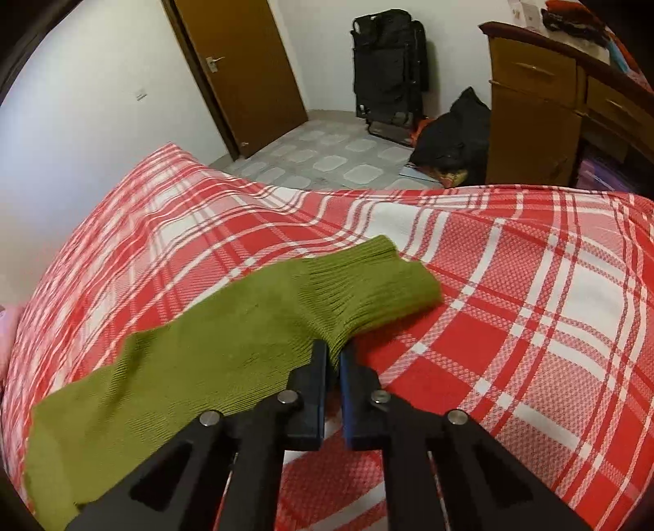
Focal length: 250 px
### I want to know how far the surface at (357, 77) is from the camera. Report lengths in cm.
About 130.3 centimetres.

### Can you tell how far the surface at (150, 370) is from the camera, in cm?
14.4 centimetres from the camera.

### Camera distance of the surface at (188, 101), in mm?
Somewhere near 1440 millimetres.

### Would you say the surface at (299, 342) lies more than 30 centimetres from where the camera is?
no

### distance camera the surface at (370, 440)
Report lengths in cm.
6.7 centimetres from the camera.

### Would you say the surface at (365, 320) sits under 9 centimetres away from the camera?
no

